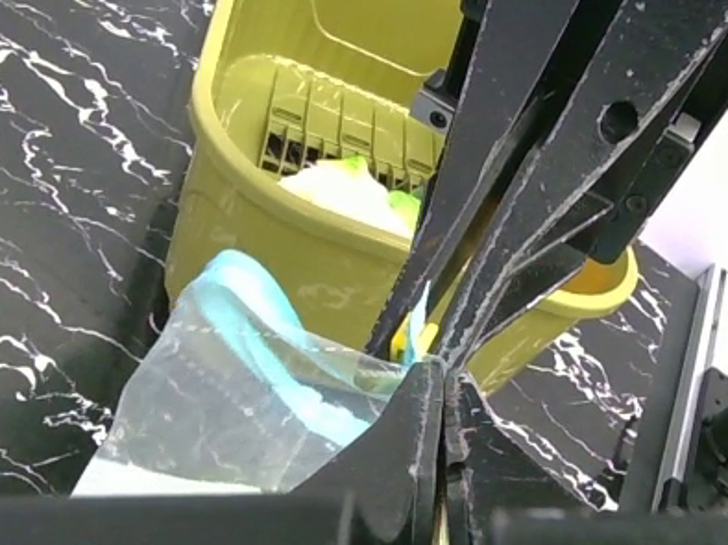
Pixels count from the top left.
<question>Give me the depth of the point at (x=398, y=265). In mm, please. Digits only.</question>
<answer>356</answer>
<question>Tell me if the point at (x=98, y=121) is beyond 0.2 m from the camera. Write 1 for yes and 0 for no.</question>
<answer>1</answer>
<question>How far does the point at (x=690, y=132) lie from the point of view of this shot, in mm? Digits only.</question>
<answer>176</answer>
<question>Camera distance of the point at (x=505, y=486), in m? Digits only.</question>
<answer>0.085</answer>
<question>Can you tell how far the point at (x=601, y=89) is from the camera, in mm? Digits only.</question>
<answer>150</answer>
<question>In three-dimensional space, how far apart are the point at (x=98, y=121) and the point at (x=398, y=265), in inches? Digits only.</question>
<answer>12.7</answer>
